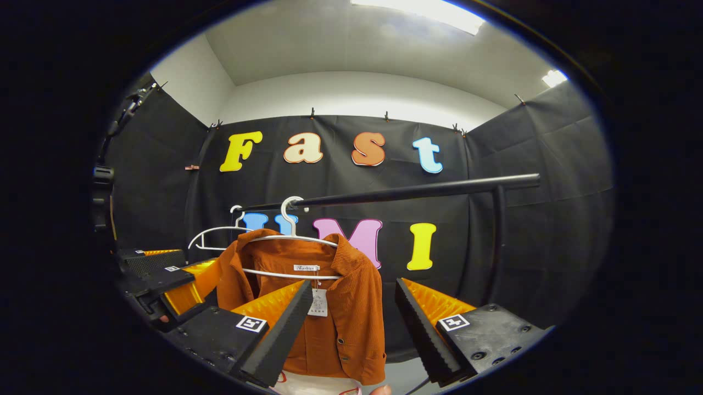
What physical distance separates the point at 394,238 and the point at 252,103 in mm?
2023

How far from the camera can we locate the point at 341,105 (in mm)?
1511

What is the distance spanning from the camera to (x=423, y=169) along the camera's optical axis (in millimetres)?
1016

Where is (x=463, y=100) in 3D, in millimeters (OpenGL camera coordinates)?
(1625, 1710, -1789)

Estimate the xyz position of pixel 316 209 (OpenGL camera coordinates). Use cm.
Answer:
(-19.1, -4.5, -87.6)

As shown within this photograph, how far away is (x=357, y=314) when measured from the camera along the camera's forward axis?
334 millimetres

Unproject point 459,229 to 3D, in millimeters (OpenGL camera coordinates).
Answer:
(654, -194, -940)

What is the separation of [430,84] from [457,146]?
1538 millimetres

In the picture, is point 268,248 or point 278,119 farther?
point 278,119

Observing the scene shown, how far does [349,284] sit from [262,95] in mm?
2192

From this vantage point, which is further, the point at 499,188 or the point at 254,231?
the point at 254,231

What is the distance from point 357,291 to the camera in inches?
13.62

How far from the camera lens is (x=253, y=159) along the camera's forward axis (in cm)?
90.3

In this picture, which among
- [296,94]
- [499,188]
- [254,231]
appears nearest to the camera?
[499,188]

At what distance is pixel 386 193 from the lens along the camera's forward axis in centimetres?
23.7

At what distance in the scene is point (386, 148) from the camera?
1.023 m

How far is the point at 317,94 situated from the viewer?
1.537 meters

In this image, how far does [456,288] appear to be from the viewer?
2.787 ft

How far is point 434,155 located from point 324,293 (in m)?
1.115

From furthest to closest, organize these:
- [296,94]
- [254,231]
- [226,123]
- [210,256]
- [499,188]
1. [296,94]
2. [226,123]
3. [210,256]
4. [254,231]
5. [499,188]

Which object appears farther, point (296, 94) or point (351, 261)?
point (296, 94)

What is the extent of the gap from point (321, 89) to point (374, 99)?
24.33 inches

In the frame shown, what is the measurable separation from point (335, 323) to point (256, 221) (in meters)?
0.708
